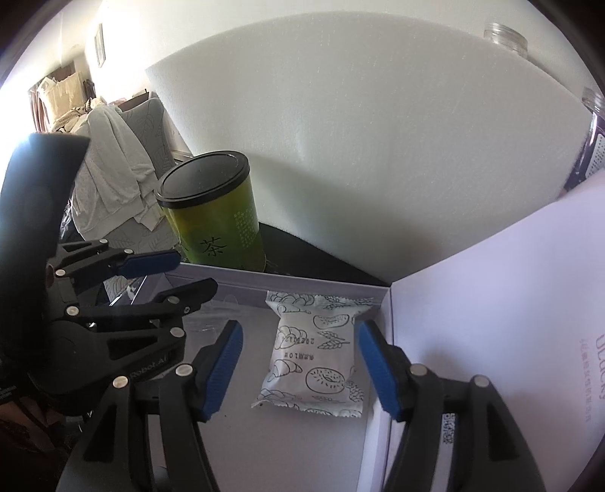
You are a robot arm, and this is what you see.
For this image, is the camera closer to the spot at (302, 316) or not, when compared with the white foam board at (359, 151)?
No.
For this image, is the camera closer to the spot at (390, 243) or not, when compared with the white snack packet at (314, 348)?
No.
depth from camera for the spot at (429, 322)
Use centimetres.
I'd estimate 13.0 centimetres.
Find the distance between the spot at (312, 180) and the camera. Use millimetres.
Somewhere near 184 millimetres.
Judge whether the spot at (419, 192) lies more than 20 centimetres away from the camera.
No.
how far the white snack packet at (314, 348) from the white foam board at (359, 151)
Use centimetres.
13.8 centimetres
